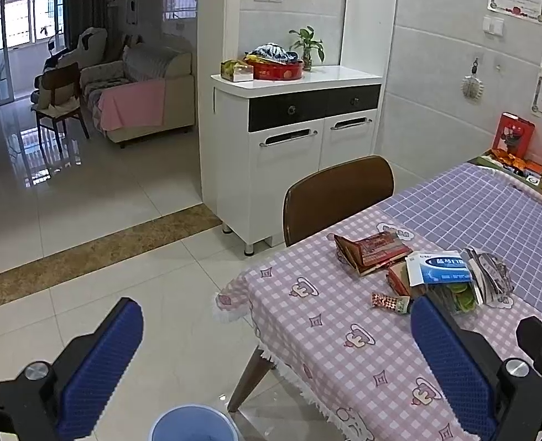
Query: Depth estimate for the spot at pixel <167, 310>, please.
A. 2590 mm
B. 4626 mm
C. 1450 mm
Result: C.
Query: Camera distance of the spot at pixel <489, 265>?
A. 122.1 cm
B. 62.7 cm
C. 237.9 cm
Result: B.
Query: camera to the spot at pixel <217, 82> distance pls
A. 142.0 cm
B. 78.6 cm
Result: A.
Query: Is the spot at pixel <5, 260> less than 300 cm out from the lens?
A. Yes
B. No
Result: A.
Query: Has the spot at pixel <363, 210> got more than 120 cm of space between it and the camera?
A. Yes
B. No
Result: B.
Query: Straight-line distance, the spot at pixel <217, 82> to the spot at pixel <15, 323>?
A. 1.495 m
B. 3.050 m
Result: A.
